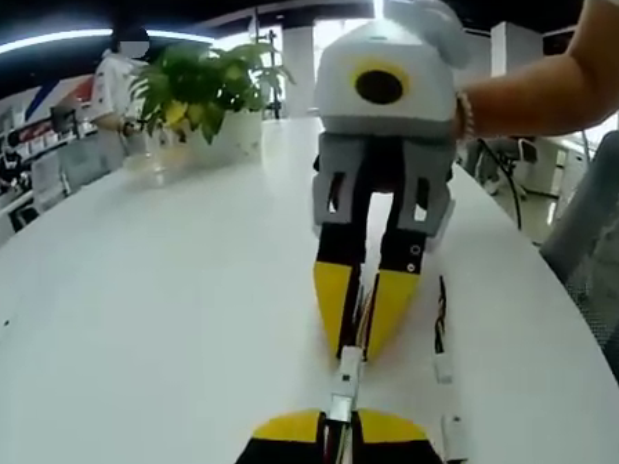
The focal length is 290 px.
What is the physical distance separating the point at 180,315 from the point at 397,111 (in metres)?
0.201

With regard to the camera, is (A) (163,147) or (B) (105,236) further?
(A) (163,147)

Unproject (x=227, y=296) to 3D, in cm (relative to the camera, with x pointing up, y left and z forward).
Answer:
(-4.9, 6.6, 22.1)

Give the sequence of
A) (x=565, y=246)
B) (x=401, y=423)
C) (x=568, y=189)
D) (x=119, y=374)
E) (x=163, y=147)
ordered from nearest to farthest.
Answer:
(x=401, y=423)
(x=119, y=374)
(x=565, y=246)
(x=163, y=147)
(x=568, y=189)

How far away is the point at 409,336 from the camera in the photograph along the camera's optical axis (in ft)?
0.553

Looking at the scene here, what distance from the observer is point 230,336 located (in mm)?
182

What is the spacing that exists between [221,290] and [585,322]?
0.305 m

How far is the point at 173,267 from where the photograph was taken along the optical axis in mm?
268

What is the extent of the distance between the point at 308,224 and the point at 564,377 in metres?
0.282

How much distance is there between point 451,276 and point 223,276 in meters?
0.195

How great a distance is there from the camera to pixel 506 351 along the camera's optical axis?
14.3 centimetres

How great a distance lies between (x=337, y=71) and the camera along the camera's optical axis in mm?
128

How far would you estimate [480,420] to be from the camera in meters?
0.107

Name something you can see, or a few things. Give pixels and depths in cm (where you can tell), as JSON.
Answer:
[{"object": "potted plant", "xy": [209, 84], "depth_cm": 55.4}, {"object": "spare cable", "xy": [441, 347]}, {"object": "white oval table", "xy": [112, 319], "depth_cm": 20.3}, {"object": "white JST connector", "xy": [340, 405], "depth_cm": 11.1}]

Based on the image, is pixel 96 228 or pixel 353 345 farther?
pixel 96 228

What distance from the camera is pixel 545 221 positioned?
2032 millimetres

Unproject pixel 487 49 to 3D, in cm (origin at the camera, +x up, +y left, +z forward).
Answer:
(320.0, -274.5, 348.6)

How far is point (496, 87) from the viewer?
0.648 ft
